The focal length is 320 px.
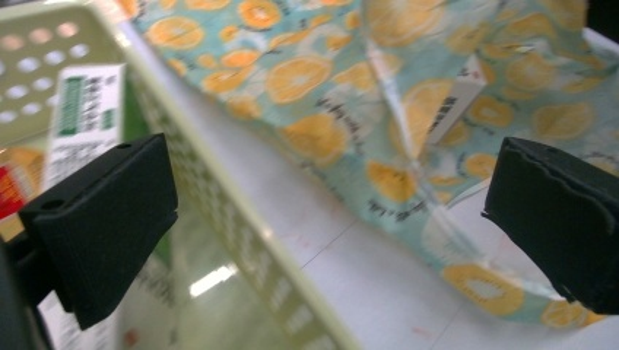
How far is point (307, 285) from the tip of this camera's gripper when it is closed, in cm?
5.4

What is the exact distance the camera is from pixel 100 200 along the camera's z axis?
0.198ft

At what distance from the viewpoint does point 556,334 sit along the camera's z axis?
22.1cm

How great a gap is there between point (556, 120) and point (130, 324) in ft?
1.250

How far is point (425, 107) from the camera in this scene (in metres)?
0.182

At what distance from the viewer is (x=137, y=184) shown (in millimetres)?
71

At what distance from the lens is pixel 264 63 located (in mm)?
246

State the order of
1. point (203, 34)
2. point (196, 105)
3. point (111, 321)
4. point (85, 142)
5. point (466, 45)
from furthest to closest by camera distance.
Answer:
point (203, 34) > point (196, 105) > point (466, 45) > point (85, 142) > point (111, 321)

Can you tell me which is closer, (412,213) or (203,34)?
(412,213)

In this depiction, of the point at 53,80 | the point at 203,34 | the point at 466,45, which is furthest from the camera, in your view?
the point at 203,34

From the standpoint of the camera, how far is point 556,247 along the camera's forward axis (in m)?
0.066

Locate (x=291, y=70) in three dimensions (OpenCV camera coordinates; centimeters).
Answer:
(-1.3, -7.6, 22.9)

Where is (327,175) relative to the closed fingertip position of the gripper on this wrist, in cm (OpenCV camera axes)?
(0.7, 0.5, 9.7)

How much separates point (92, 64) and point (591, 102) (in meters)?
0.432

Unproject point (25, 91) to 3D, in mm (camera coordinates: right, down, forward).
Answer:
(-191, -57, 212)

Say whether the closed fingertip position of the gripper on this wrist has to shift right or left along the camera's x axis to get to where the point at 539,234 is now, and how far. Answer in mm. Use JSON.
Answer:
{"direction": "right", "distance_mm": 46}

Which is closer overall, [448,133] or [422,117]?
[422,117]

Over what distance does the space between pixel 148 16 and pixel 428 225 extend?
1.060ft

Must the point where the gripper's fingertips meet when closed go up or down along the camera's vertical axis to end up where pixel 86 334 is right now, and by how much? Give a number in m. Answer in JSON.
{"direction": "down", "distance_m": 0.047}

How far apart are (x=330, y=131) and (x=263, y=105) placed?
0.057 m

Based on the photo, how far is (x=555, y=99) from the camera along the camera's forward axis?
1.065 feet

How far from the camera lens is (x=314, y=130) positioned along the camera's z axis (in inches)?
7.91

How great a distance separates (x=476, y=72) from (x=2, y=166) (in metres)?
0.322

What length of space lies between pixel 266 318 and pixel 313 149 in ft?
0.358

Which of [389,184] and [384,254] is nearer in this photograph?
[389,184]

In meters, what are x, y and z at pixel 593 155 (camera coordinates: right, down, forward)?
(0.260, -0.018, 0.288)

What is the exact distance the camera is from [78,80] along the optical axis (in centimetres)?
15.1
